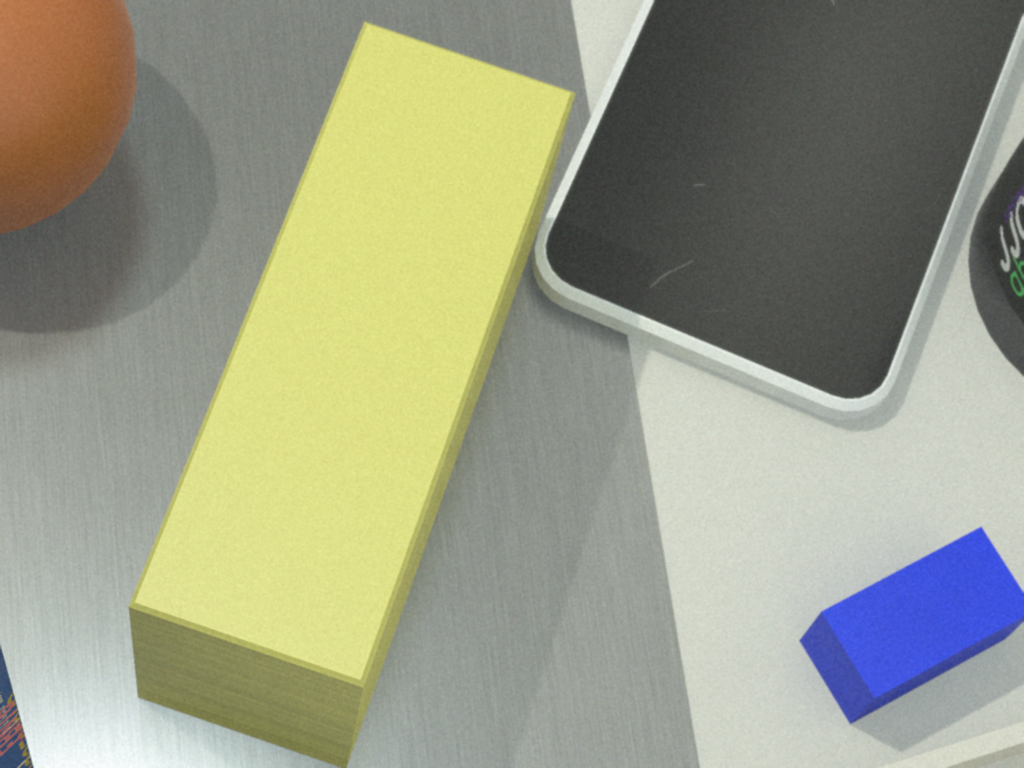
In this image, the depth of the block @ (x=347, y=397) is roughly 43 centimeters.
In this image, the depth of the spot at (x=311, y=132) is roughly 52 centimeters.
In this image, the depth of the spot at (x=639, y=89) is roughly 52 centimeters.
In this image, the depth of the spot at (x=345, y=244) is roughly 44 centimeters.
In this image, the depth of the spot at (x=1, y=717) is roughly 37 centimeters.
In this image, the depth of the spot at (x=604, y=353) is roughly 50 centimeters.
The spot at (x=313, y=161) lies at roughly 45 centimeters from the camera.
